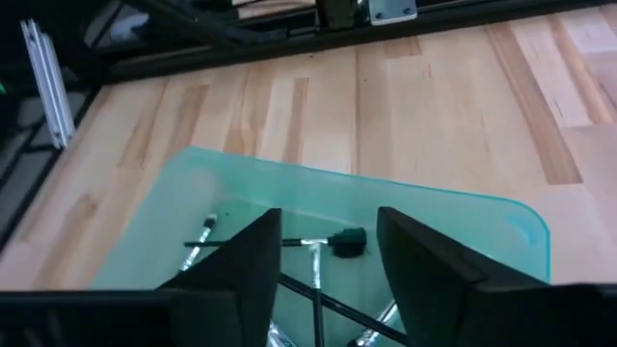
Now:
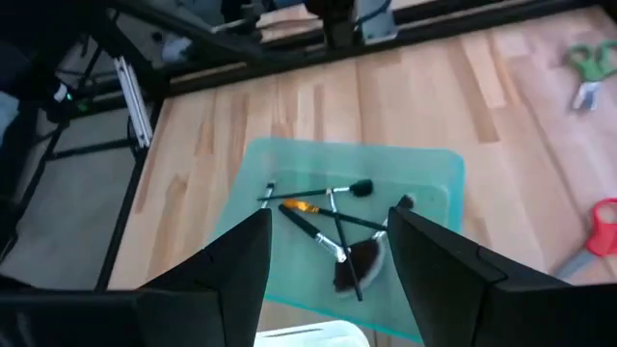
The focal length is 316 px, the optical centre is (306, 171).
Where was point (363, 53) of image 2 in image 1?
[369, 40]
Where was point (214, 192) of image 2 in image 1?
[130, 222]
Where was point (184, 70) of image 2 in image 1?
[132, 51]
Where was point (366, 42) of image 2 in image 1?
[373, 23]
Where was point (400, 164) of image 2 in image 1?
[416, 209]
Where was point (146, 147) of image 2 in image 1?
[61, 149]
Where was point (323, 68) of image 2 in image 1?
[311, 57]
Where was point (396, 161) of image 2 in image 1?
[410, 204]
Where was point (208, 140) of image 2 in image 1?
[141, 144]
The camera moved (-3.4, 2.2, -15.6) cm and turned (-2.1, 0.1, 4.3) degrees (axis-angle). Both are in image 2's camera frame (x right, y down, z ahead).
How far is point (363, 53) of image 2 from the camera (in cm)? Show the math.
Same point in image 1: (369, 40)
Lens distortion: small
Without the rotation = (369, 40) rotated by (2.1, -0.1, -4.3) degrees = (359, 22)
Parallax in y = 22 − 53 = -31 px
Pixels from centre = 22 − 171 = -149 px
Depth = (focal length × move down − pixels from centre × move ahead) ÷ parallax = (316 × 2.2 − (-149) × (-15.6)) ÷ (-31) = (695.2 − 2324.4) ÷ (-31) = -1629.2 ÷ (-31) = 52.6 cm
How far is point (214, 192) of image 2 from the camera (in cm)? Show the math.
Same point in image 1: (130, 222)
Lens distortion: small
Without the rotation = (130, 222) rotated by (2.1, -0.1, -4.3) degrees = (134, 223)
Parallax in x = 134 − 214 = -80 px
Pixels from centre = 134 − 306 = -172 px
Depth = (focal length × move right − pixels from centre × move ahead) ÷ parallax = (316 × (-3.4) − (-172) × (-15.6)) ÷ (-80) = (-1074.4 − 2683.2) ÷ (-80) = -3757.6 ÷ (-80) = 47.0 cm
